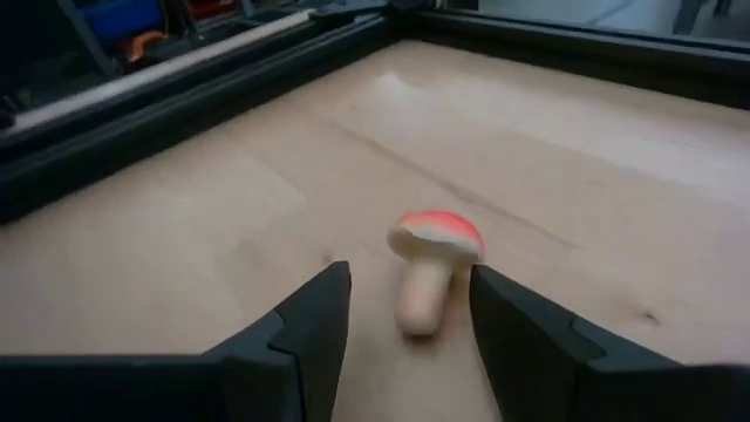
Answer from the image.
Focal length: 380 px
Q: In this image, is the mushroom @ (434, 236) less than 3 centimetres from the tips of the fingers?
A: yep
